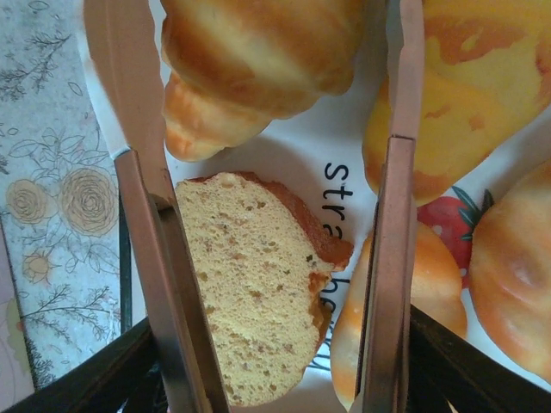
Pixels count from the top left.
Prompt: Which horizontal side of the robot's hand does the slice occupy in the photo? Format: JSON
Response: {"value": "left"}

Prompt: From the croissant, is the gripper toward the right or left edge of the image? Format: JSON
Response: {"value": "right"}

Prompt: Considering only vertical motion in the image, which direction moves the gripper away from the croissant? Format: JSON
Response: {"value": "down"}

